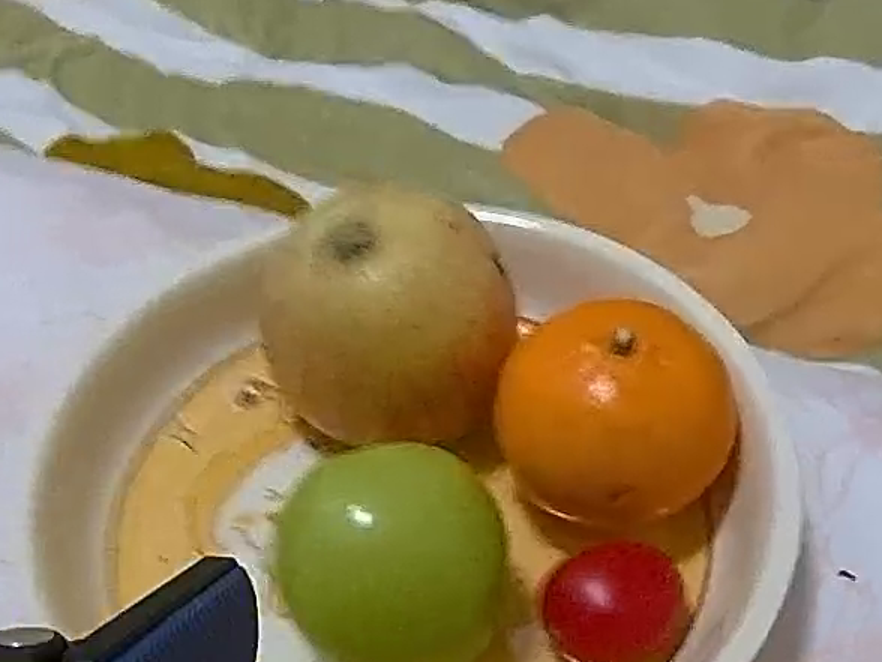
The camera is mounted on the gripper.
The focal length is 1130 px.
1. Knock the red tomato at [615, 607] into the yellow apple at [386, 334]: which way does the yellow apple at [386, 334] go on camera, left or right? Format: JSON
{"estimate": "left"}
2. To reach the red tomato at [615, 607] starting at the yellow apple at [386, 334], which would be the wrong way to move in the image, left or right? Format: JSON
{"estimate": "left"}
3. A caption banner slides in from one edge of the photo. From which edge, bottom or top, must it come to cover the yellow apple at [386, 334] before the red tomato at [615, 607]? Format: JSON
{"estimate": "top"}
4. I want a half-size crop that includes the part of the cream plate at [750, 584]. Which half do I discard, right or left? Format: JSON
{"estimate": "left"}
